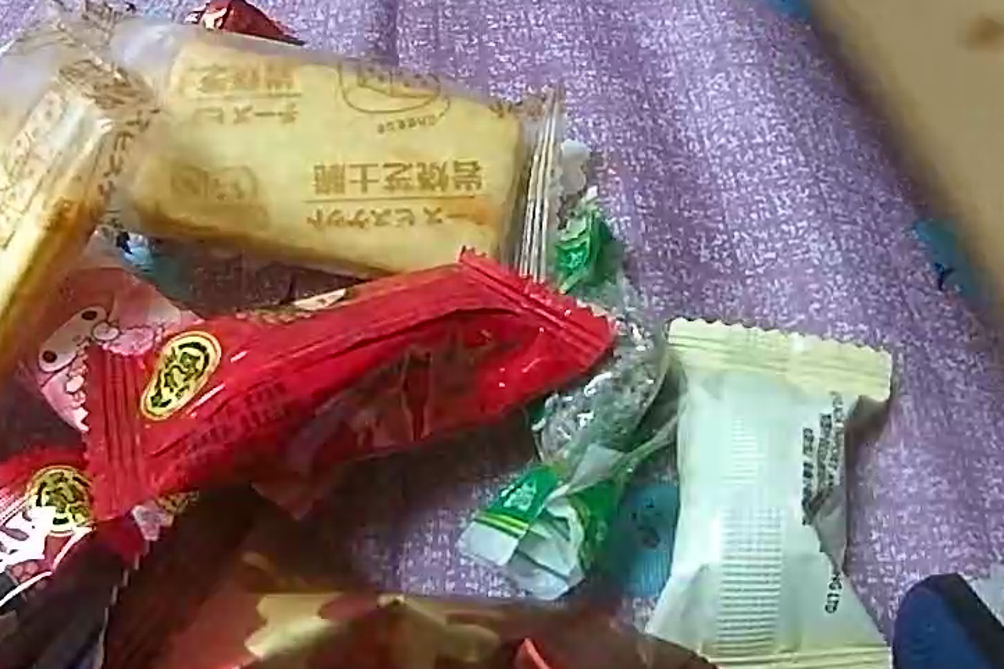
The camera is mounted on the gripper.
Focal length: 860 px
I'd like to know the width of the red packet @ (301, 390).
22 millimeters
